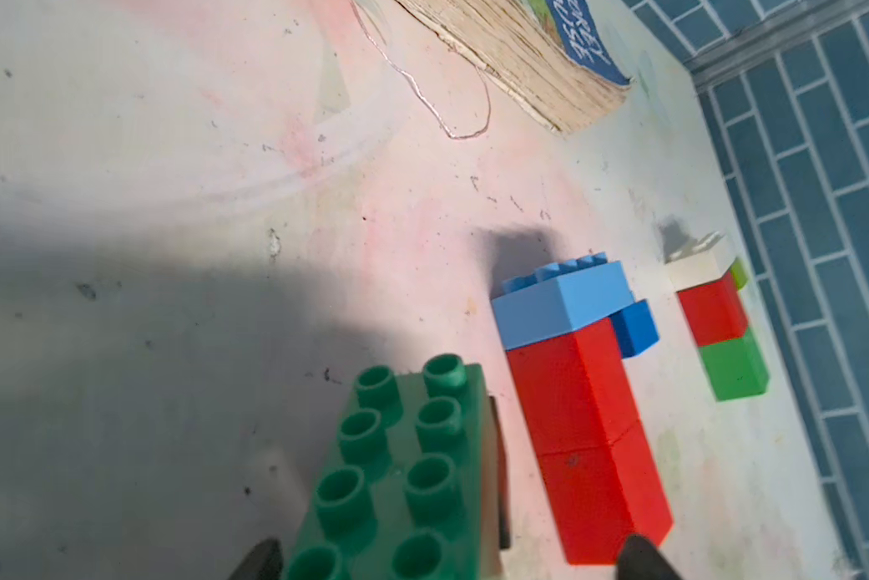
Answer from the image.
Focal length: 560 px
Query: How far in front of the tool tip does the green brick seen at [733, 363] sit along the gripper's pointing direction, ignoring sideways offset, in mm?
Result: Around 236 millimetres forward.
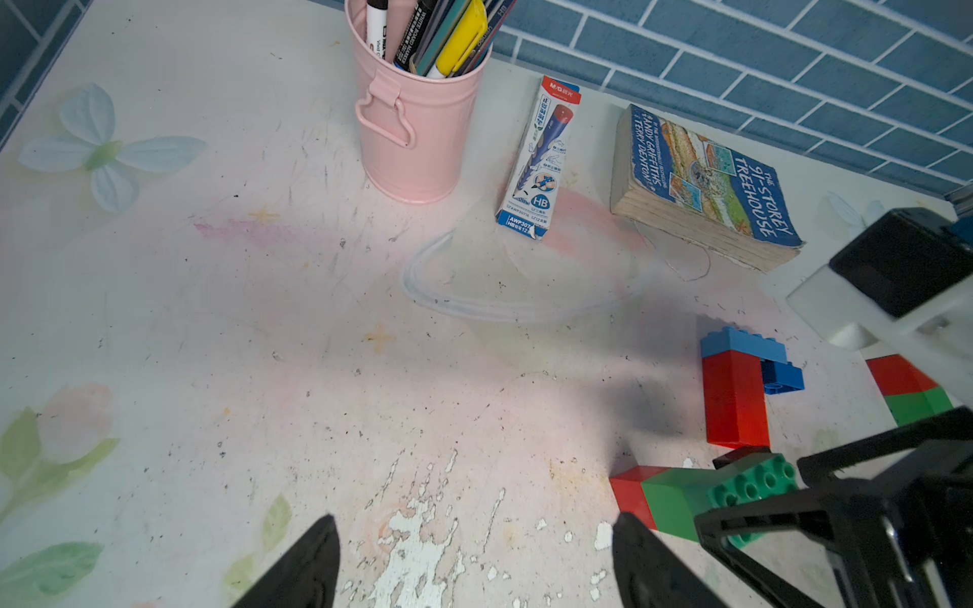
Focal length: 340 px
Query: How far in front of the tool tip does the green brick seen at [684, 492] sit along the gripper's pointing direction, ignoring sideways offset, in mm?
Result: Around 79 millimetres forward.
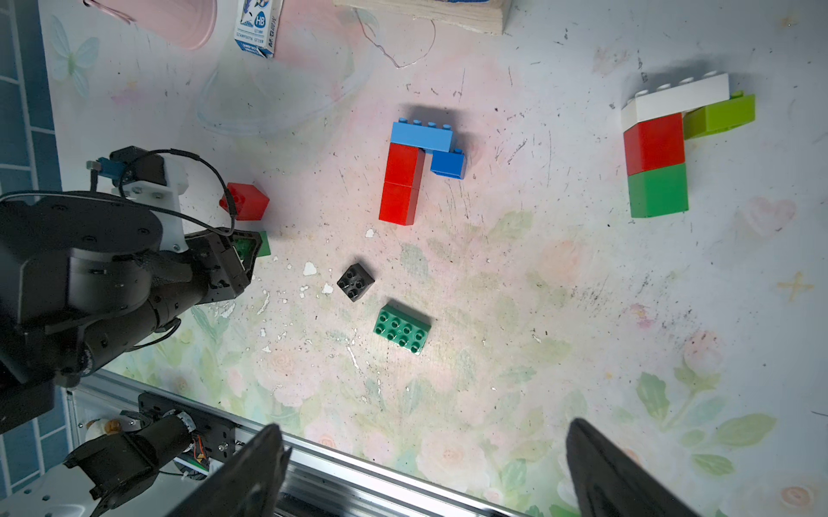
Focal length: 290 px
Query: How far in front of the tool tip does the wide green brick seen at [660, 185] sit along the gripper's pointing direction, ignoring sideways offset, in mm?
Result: Around 198 millimetres forward.
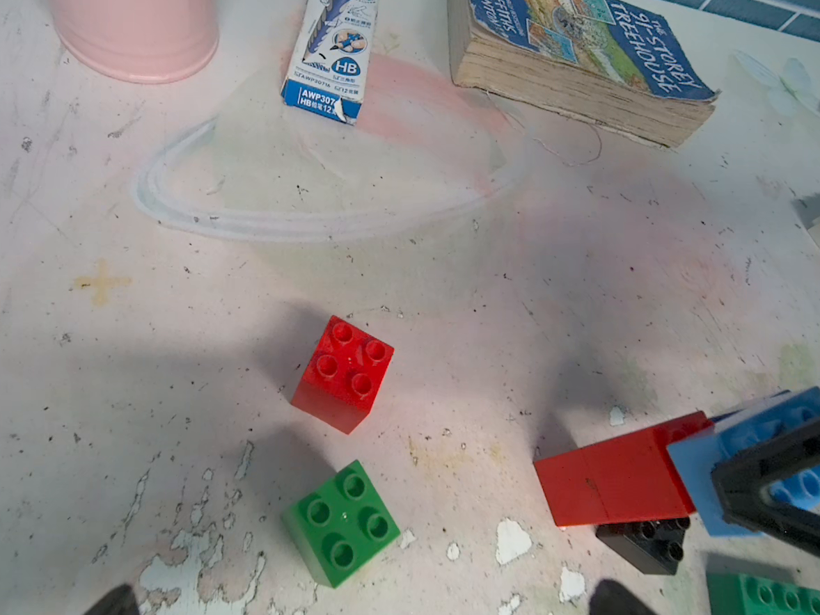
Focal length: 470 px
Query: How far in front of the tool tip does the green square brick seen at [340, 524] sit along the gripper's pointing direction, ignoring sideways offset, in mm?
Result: Around 63 millimetres forward.
